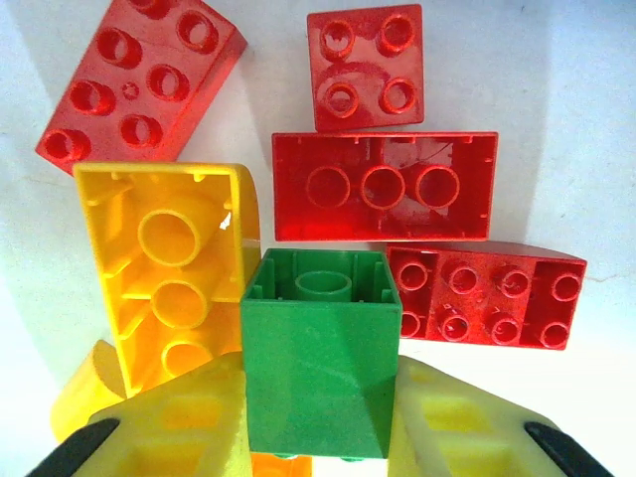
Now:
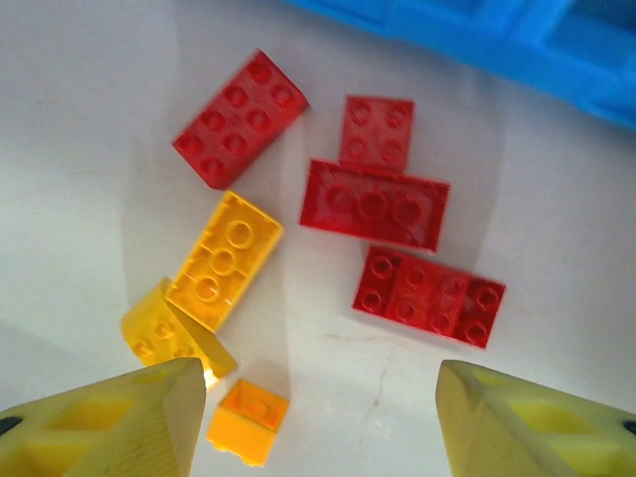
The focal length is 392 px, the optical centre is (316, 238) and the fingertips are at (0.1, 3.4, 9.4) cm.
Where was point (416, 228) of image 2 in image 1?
[452, 207]
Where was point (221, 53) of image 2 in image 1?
out of view
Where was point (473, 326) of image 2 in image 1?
[550, 327]
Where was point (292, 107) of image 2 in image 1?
[219, 51]
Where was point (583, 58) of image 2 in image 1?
out of view
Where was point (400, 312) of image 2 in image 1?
[447, 329]
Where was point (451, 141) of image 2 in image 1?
[472, 60]
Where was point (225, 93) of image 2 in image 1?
[99, 48]
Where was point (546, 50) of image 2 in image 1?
out of view
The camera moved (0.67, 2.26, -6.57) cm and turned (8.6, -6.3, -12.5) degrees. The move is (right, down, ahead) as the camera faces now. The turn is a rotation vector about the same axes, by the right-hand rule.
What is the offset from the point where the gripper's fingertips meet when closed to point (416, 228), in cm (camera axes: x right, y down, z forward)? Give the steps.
In image 1: (452, 207)
Lens distortion: small
Corrected for the turn = (452, 207) rotated by (-8.6, 6.3, 12.5) degrees = (500, 302)
Disparity in x = 500 - 416 = 84 px
Pixels from centre = 500 - 316 = 184 px
Depth = (focal length · move right - pixels from centre · move ahead) / disparity = (392 · 0.67 - 184 · (-6.57)) / 84 = (262.64 - (-1208.88)) / 84 = 1471.52 / 84 = 17.5 cm
Right of the camera = (x - centre x) · depth / focal length = (416 - 316) · 17.5 / 392 = 4.5 cm
Down from the camera = (y - centre y) · depth / focal length = (228 - 238) · 17.5 / 392 = -0.4 cm
Offset = (right, down, depth) - fingertips = (4.5, -0.4, 17.5) - (0.1, 3.4, 9.4) = (4.4, -3.8, 8.1) cm
Would the fingertips close on that exact spot? no
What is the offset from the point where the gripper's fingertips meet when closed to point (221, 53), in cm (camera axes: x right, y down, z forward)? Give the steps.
In image 1: out of view, so can't triangulate
Estimated depth ≈ 20.5 cm
Right of the camera = (x - centre x) · depth / focal length = (221 - 316) · 20.5 / 392 = -5.0 cm
Down from the camera = (y - centre y) · depth / focal length = (53 - 238) · 20.5 / 392 = -9.7 cm
Offset = (right, down, depth) - fingertips = (-5.0, -9.7, 20.5) - (0.1, 3.4, 9.4) = (-5.1, -13.1, 11.1) cm
Would the fingertips close on that exact spot? no
